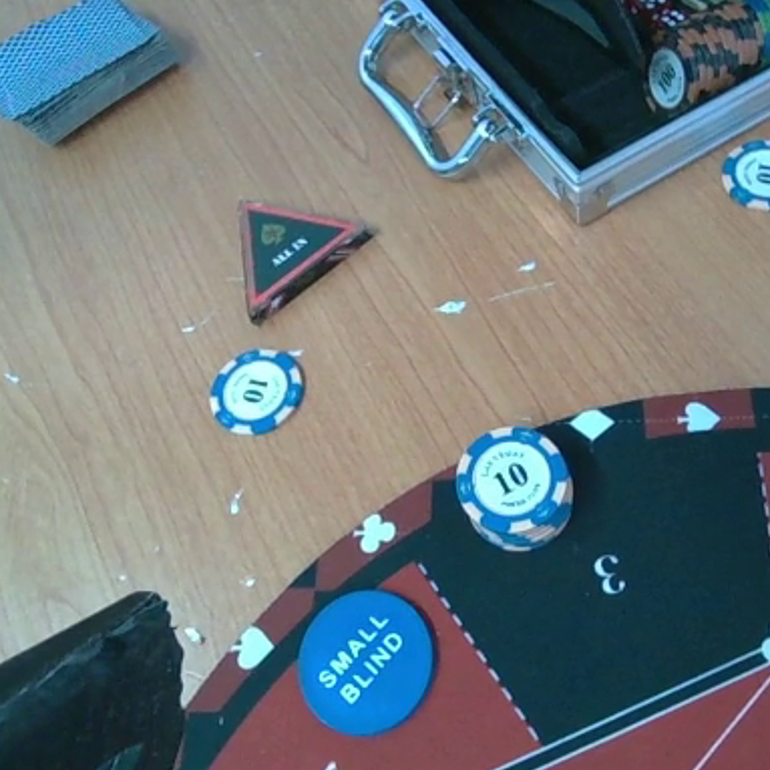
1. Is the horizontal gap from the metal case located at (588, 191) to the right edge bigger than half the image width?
no
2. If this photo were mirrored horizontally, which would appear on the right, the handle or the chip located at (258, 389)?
the chip
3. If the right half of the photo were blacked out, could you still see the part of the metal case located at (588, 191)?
no
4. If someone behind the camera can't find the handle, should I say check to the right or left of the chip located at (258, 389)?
right
